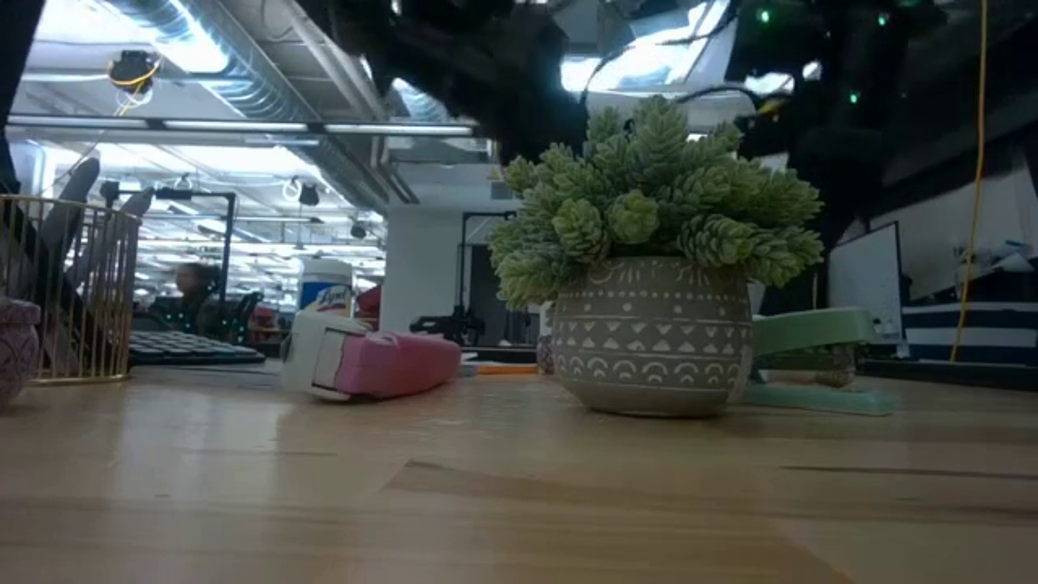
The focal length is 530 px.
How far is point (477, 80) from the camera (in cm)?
44.0
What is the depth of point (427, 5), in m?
0.471
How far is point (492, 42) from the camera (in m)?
0.373
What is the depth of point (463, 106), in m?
0.456
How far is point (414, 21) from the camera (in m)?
0.454
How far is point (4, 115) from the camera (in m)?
0.407
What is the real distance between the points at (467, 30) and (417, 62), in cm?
6.8
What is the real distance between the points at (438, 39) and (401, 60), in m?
0.037
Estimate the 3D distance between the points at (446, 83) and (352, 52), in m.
0.108
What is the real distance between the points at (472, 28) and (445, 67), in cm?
6.6
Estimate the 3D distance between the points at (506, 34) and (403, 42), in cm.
12.3
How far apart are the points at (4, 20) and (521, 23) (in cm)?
38.0
